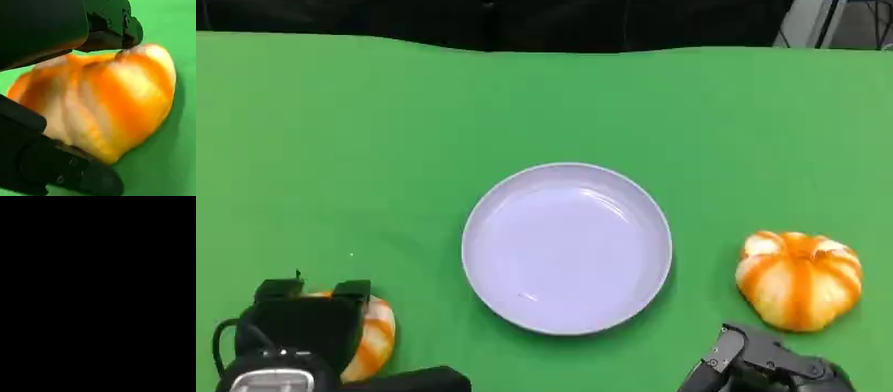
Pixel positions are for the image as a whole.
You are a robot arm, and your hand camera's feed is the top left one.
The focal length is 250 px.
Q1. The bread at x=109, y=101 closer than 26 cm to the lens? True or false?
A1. true

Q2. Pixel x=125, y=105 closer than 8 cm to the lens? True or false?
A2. false

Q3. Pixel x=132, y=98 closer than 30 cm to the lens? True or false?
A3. true

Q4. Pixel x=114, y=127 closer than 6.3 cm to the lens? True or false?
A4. false

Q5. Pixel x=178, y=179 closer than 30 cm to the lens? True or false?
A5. true

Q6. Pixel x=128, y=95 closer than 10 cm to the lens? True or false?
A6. false

